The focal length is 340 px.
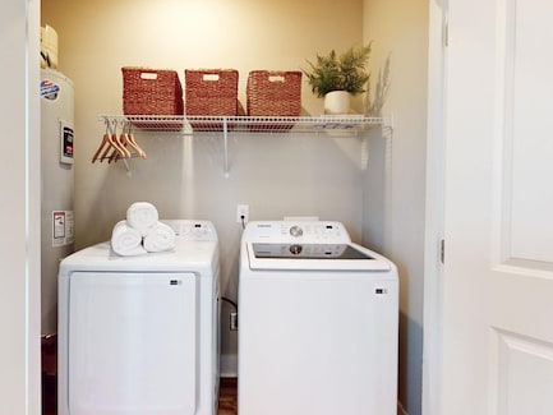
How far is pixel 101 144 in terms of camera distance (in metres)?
1.85

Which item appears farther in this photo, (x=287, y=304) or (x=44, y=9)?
(x=44, y=9)

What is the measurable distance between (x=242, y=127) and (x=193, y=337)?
1270 millimetres

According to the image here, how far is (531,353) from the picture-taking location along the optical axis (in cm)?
89

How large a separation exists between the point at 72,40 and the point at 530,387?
2692 mm

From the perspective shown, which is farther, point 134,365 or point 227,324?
point 227,324

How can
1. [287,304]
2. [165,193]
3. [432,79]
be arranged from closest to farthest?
[432,79], [287,304], [165,193]

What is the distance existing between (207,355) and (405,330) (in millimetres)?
991

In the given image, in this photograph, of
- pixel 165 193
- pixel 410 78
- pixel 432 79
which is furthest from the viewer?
pixel 165 193

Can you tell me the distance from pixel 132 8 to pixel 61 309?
1861 millimetres

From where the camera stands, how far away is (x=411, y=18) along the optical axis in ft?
5.51

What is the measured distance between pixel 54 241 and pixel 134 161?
0.69 meters

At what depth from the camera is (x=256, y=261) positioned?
4.79 ft

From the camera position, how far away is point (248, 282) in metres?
1.40

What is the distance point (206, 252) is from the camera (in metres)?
1.62

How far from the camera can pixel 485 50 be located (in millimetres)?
951

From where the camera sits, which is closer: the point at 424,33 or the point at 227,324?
the point at 424,33

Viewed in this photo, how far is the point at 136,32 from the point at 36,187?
1529 mm

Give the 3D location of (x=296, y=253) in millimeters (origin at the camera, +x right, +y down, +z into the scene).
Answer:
(98, 245, 1820)

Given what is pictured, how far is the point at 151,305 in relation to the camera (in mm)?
1383

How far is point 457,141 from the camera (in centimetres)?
100

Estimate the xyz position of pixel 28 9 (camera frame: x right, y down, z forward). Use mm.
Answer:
(-757, -605, 945)

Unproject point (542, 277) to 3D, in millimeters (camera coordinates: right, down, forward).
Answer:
(612, 164, 865)
